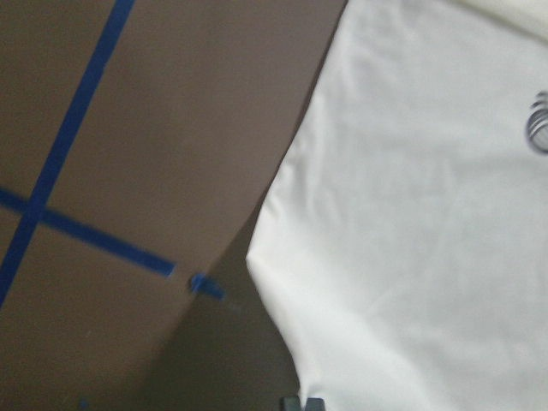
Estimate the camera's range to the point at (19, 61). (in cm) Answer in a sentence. From the viewpoint of this photo, the point at (19, 61) is 23.4 cm away.
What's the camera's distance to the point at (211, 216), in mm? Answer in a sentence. Relative to the camera, the point at (211, 216) sits at a depth of 251 mm.
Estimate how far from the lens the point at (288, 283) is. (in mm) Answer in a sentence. The estimated depth of the point at (288, 283) from the camera is 260 mm.
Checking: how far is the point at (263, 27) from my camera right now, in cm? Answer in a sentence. The camera is separated from the point at (263, 27) by 25.0 cm.
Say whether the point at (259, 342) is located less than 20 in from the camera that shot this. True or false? true
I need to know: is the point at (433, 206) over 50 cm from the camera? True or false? false
